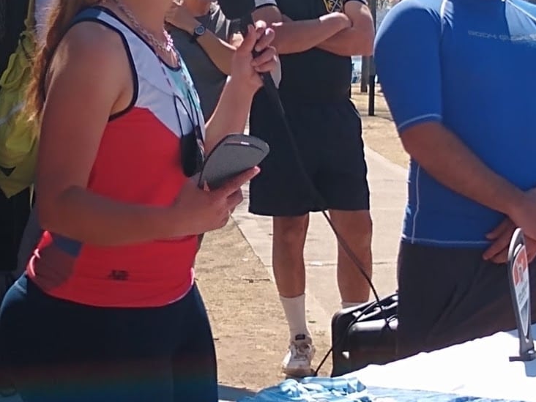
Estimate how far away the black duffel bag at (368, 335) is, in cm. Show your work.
Endpoints: (396, 294), (332, 376)
True span ≈ 30.1 cm
Apparent span = √((396 - 332)² + (376 - 294)²) = 104 px
Focal length ≈ 1340 px
Depth = focal length · true span / apparent span = 1340 · 30.1 / 104 = 387.8 cm
